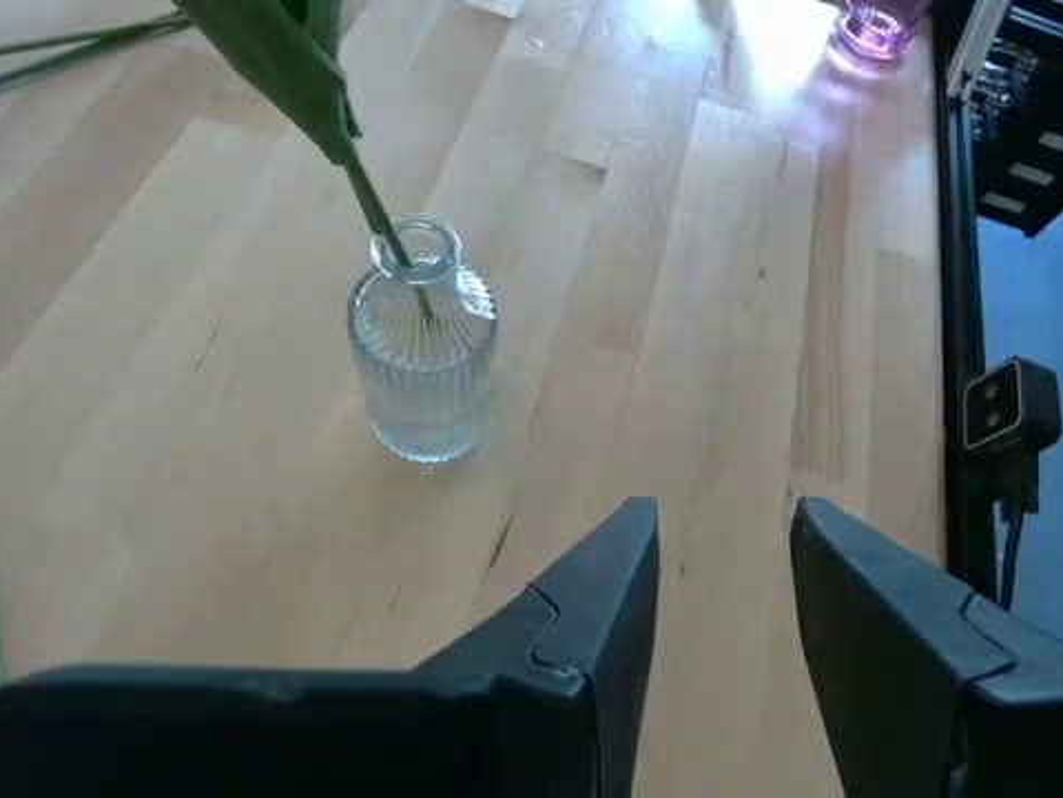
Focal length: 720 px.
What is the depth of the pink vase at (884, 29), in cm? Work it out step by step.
Physical size ~ 6.4 cm
Edges: (836, 29), (915, 29)
Apparent size = 915 - 836 = 79 px
Depth = focal length * physical size / apparent size = 720 * 6.4 / 79 = 58.3 cm
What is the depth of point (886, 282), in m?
0.47
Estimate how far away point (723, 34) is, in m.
0.55
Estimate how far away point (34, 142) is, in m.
0.37
